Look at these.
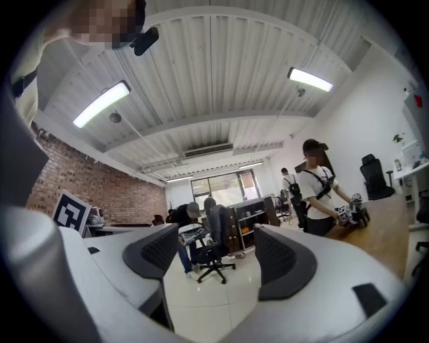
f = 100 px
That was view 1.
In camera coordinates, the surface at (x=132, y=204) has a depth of two hundred fifty-three centimetres.
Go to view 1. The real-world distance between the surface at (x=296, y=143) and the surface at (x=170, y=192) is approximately six hundred thirteen centimetres.
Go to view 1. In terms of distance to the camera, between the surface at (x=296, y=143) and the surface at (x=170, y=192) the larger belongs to the surface at (x=170, y=192).
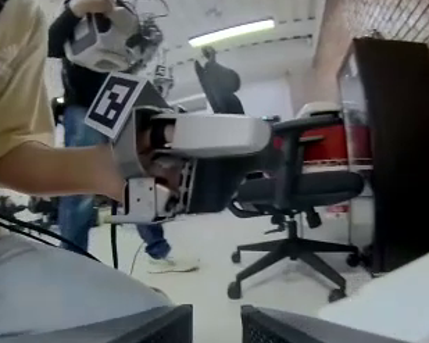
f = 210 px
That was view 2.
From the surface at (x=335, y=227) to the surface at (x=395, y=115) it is eighty-five centimetres.
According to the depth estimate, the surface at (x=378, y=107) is seventy-four centimetres from the camera.
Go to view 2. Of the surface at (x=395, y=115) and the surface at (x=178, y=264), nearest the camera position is the surface at (x=395, y=115).
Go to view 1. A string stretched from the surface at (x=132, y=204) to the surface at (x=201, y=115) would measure three hundred twenty-three centimetres.
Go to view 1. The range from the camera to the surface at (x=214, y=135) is two hundred seventy-two centimetres.
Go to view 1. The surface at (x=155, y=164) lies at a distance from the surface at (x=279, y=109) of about four hundred sixteen centimetres.
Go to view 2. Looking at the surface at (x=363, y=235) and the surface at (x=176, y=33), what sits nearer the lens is the surface at (x=363, y=235).
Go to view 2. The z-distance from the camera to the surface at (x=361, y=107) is eighty-two centimetres.
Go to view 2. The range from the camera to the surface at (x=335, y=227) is one hundred twenty-nine centimetres.
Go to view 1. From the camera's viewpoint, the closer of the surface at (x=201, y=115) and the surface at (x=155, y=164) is the surface at (x=201, y=115).
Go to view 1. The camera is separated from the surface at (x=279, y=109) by two hundred eight centimetres.
